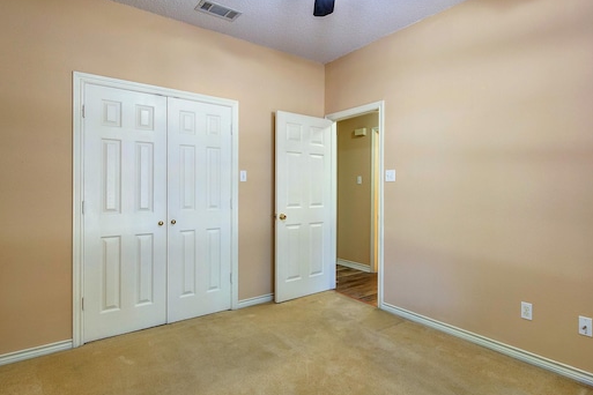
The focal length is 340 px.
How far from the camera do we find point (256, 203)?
354 centimetres

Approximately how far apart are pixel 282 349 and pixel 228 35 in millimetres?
2865

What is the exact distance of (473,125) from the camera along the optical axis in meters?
2.63

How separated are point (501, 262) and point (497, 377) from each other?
0.77m

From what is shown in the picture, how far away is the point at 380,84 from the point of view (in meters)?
3.34

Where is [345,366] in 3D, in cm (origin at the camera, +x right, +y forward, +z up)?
(33, 230, -113)

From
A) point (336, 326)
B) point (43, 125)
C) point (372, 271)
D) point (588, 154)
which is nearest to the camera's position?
point (588, 154)

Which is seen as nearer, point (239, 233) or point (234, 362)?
point (234, 362)

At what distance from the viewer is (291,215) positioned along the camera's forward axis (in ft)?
12.0

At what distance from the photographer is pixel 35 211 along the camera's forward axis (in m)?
2.45

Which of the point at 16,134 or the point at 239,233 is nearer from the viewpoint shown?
the point at 16,134

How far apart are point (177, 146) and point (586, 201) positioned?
307 centimetres

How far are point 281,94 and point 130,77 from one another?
150 cm

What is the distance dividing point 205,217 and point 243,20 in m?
1.83

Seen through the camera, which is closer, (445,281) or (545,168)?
(545,168)

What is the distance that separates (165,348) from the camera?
8.54 ft

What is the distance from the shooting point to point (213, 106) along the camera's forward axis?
10.6 feet

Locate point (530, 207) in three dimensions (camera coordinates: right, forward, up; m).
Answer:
(1.63, 2.33, -0.07)

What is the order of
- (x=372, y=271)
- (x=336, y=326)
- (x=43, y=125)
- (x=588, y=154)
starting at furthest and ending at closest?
(x=372, y=271)
(x=336, y=326)
(x=43, y=125)
(x=588, y=154)

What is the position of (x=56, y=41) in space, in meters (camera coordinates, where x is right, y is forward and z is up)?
(-1.76, 2.50, 1.15)

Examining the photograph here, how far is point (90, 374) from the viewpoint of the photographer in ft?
7.40

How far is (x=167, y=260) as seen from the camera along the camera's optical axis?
3.02m

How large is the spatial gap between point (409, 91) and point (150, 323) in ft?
10.1
